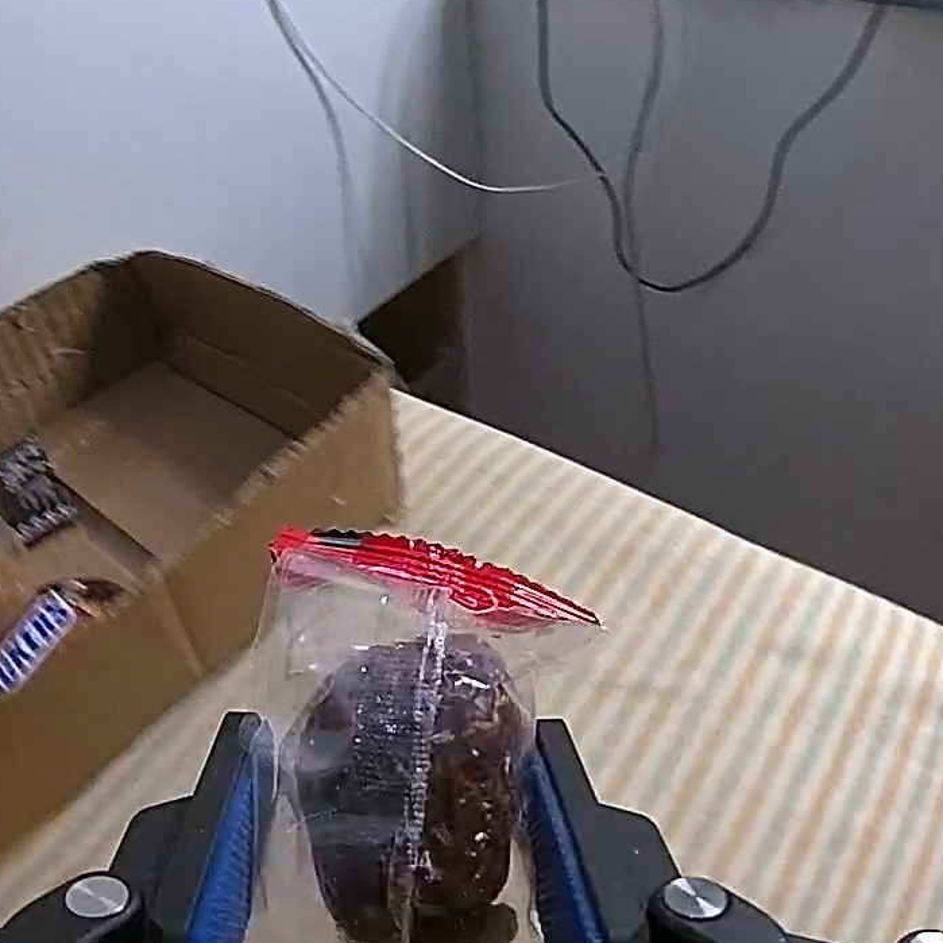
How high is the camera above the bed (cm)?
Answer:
22.0
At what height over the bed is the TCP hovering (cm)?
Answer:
10.0
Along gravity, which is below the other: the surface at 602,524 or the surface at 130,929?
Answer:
surface at 602,524
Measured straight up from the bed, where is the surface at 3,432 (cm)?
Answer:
1.7
